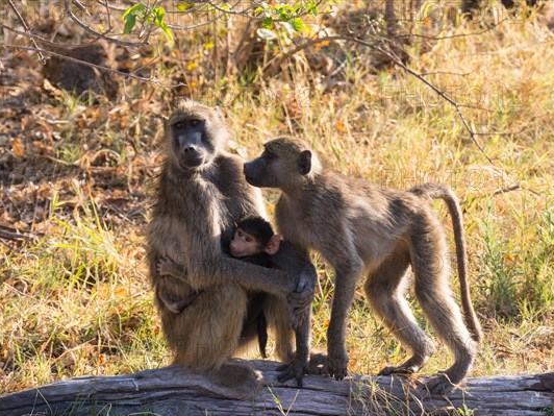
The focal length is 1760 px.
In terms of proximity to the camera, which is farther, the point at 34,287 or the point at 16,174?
the point at 16,174

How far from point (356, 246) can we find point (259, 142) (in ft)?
15.9

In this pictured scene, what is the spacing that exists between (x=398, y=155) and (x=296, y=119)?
1.80 metres

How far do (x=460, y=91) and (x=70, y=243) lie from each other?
3.88m

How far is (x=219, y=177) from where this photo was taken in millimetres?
8953

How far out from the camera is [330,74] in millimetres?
15712

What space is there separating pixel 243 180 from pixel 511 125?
6060mm

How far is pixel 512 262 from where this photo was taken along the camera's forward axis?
11.5 m

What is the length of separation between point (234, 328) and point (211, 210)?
0.60 m

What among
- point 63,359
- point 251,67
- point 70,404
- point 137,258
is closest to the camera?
point 70,404

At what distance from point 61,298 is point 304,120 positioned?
134 inches

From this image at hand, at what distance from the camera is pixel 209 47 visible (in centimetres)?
1482

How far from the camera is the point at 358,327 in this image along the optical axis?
34.9ft

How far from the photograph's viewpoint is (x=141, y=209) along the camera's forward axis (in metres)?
13.3

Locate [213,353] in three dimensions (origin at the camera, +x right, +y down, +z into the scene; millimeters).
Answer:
(-301, 697, 8398)

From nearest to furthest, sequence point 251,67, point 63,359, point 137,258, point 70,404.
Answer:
1. point 70,404
2. point 63,359
3. point 137,258
4. point 251,67

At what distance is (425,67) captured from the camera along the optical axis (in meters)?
15.4

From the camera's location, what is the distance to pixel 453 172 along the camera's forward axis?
12541 millimetres

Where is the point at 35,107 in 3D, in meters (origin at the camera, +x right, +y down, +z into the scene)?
(-2.09, -0.87, 15.22)

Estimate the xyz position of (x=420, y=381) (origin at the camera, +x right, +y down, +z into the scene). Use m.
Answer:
(0.70, 0.84, 8.54)

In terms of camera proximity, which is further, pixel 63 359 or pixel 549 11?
pixel 549 11

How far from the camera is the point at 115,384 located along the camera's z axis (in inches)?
323

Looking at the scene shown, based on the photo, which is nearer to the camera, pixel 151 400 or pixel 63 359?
pixel 151 400
